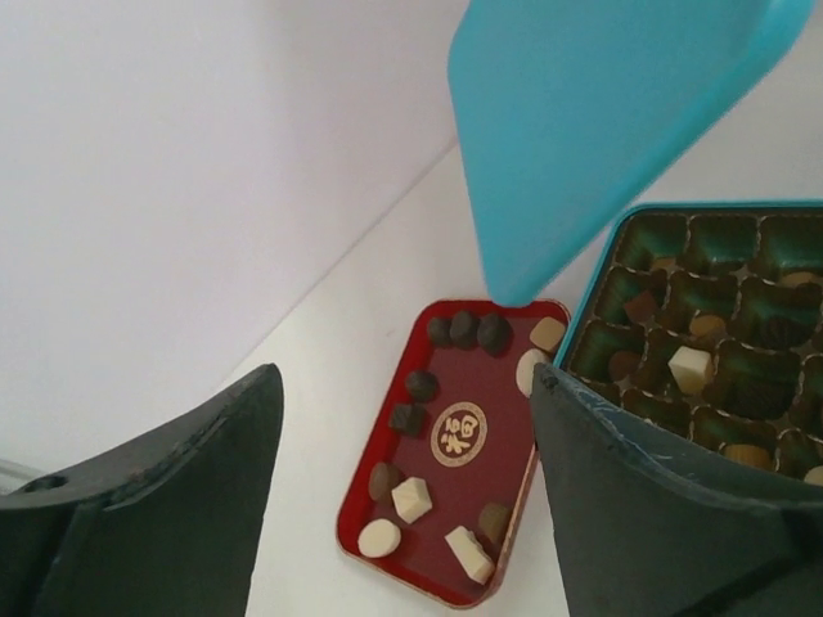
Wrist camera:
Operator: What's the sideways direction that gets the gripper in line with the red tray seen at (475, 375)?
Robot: right
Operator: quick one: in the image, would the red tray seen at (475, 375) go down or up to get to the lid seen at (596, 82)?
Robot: up
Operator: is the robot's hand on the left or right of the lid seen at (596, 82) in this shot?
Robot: left
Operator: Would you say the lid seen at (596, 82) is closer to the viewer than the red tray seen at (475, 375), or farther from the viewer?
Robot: closer
